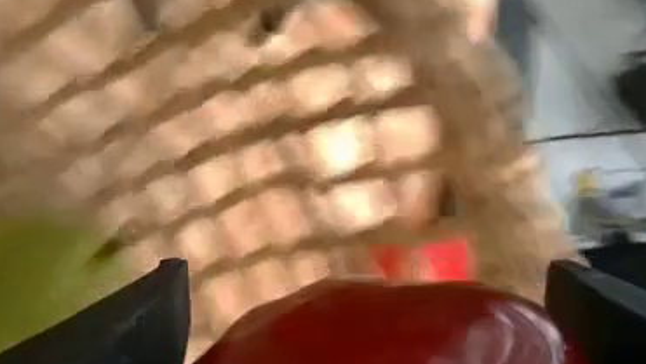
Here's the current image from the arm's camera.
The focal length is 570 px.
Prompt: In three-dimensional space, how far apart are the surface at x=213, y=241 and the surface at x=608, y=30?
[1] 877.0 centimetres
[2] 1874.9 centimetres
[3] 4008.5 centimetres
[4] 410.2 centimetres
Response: [4] 410.2 centimetres

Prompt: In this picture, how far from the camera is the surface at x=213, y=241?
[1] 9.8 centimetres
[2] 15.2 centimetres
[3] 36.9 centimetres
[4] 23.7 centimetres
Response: [4] 23.7 centimetres

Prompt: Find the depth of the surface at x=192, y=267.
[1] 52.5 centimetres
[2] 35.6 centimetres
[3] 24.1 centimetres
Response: [3] 24.1 centimetres

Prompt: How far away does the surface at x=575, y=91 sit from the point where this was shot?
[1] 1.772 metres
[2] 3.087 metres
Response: [2] 3.087 metres

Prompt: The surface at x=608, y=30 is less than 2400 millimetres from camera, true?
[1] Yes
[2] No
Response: [2] No

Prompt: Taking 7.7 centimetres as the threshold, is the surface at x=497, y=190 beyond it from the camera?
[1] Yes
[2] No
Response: [1] Yes

